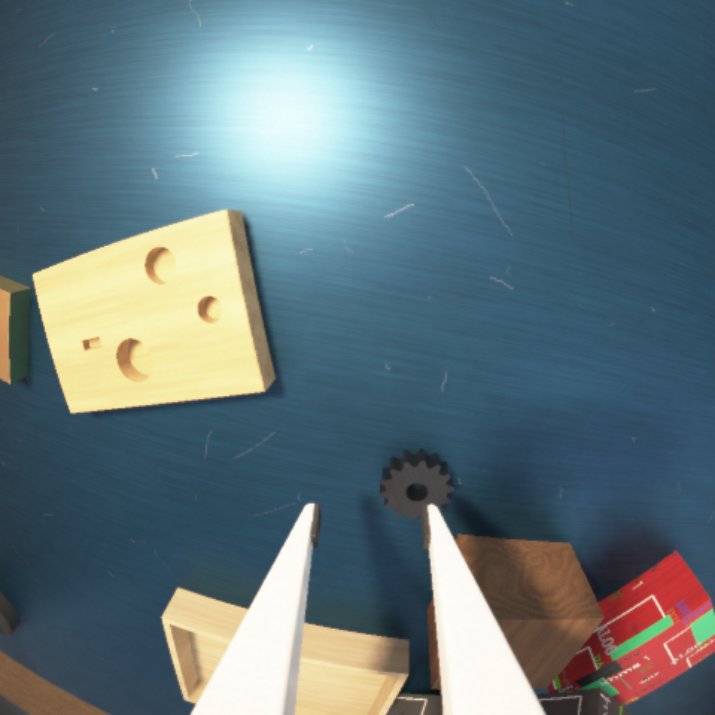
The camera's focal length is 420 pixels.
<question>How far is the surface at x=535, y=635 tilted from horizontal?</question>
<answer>Approx. 0 deg</answer>
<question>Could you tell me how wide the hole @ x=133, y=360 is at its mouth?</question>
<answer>Approx. 2 cm</answer>
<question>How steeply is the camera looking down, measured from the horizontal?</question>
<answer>Approx. 72 deg</answer>
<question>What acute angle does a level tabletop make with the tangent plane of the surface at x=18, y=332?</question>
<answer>Approx. 90 deg</answer>
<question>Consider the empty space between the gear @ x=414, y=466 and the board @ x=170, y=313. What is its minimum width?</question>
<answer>Approx. 6 cm</answer>
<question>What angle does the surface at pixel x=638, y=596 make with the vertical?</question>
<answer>Approx. 0 deg</answer>
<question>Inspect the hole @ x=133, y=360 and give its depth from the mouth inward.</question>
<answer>Approx. 1 cm</answer>
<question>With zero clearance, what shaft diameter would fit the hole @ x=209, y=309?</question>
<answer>Approx. 1 cm</answer>
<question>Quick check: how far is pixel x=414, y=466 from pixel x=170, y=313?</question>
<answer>Approx. 11 cm</answer>
